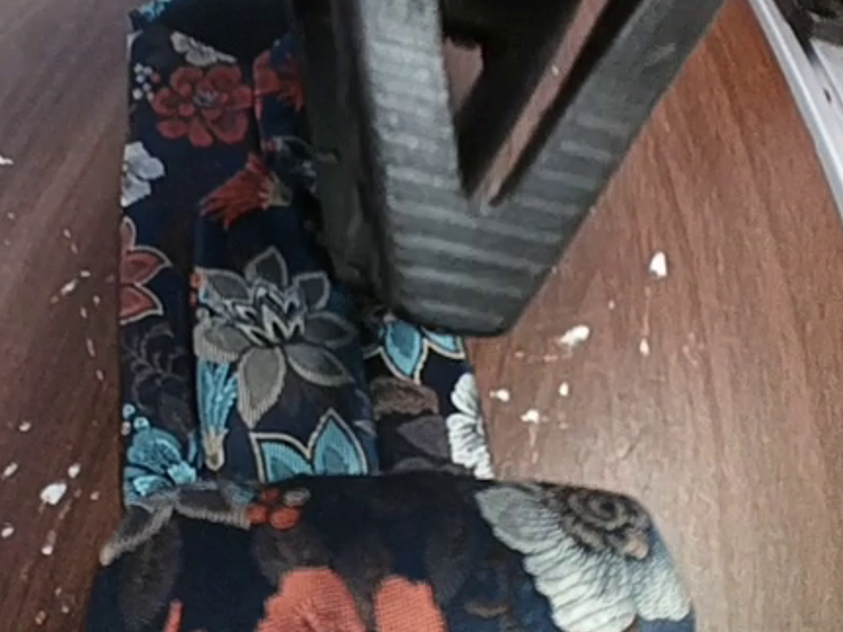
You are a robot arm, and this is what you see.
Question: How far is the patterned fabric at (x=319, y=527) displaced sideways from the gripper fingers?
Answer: left: 0.005m

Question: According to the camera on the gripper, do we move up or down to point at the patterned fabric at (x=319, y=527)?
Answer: up

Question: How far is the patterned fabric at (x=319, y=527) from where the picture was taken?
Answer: 0.056m

